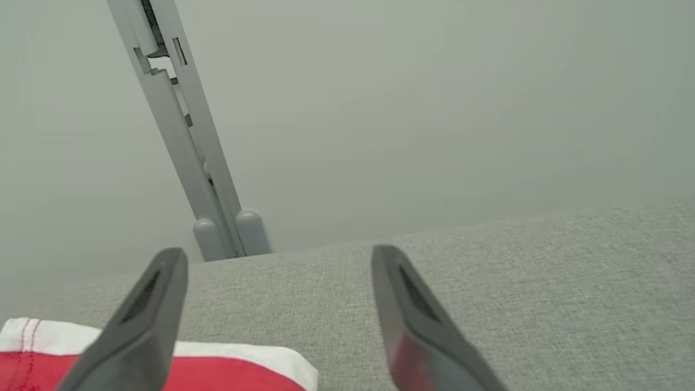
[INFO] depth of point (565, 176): 0.661 metres
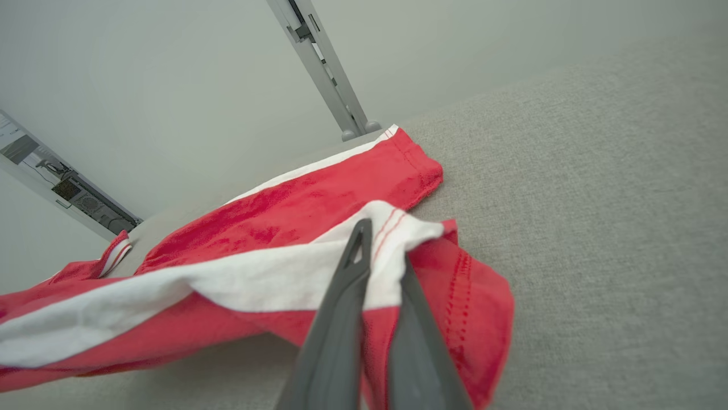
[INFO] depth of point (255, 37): 0.601 metres
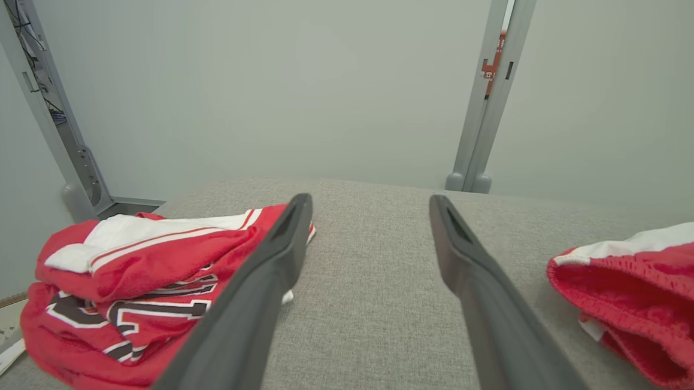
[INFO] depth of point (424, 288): 0.232 metres
